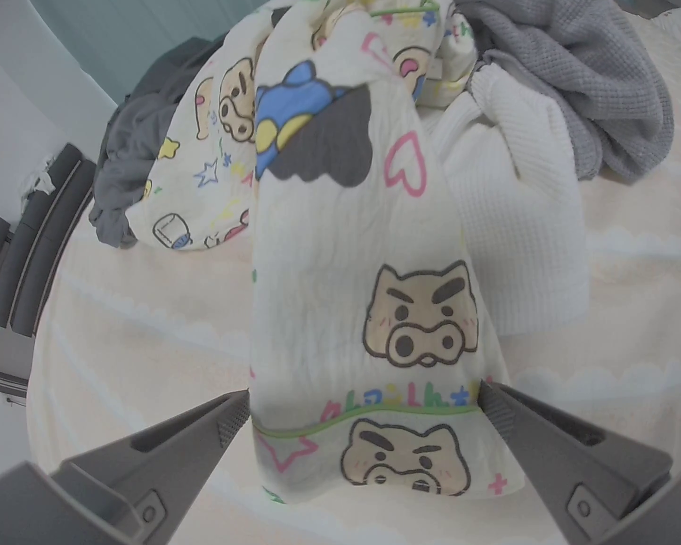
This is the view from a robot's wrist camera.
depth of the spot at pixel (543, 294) Around 3.3 in.
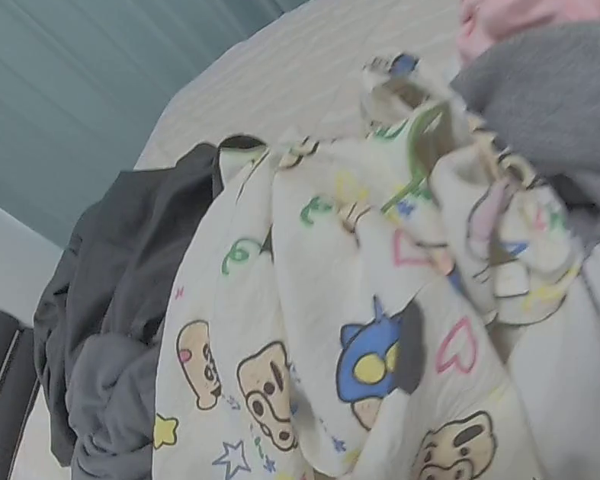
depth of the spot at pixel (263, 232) Around 7.2 in.
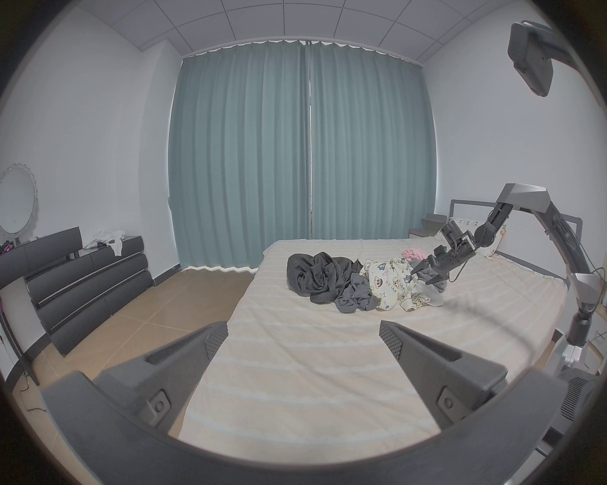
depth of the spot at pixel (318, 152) Around 62.4 in.
